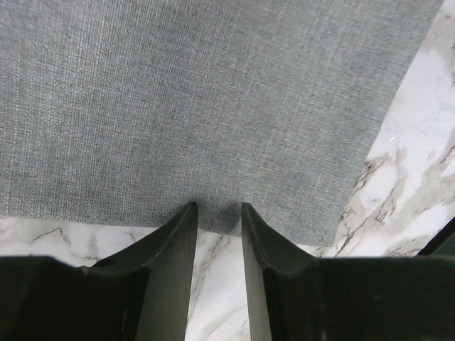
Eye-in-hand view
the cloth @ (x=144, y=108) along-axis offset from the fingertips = 2.3 centimeters.
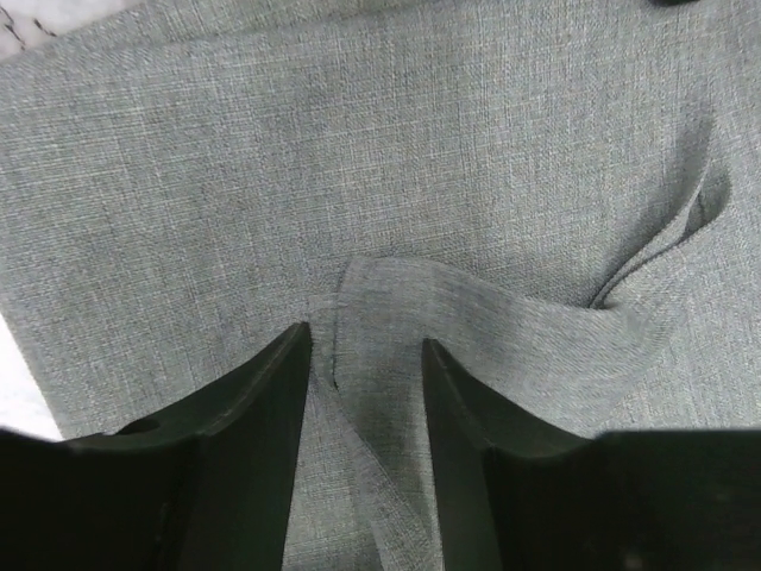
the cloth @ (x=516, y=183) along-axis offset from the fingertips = 4.6 centimeters.
